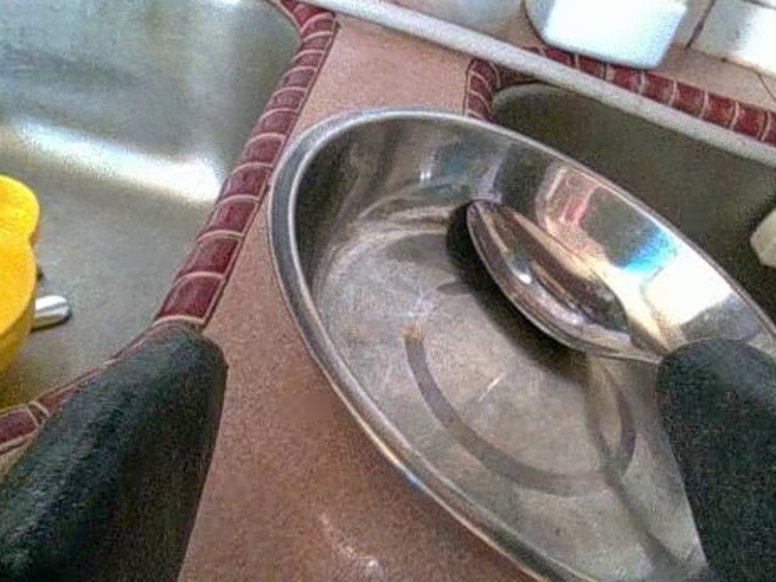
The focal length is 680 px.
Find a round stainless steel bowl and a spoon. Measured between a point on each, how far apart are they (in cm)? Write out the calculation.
Round stainless steel bowl: at (532, 436), depth ≈ 18.0 cm
Spoon: at (541, 273), depth ≈ 20.7 cm
Offset across the image ≈ 4.7 cm
Depth offset = 20.7 - 18.0 = 2.7 cm
Straight-line distance = √(offset across the image² + depth offset²) = √(4.7² + 2.7²) = 5.4 cm
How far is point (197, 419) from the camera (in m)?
0.088
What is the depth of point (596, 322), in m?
0.202
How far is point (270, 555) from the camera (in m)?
0.137
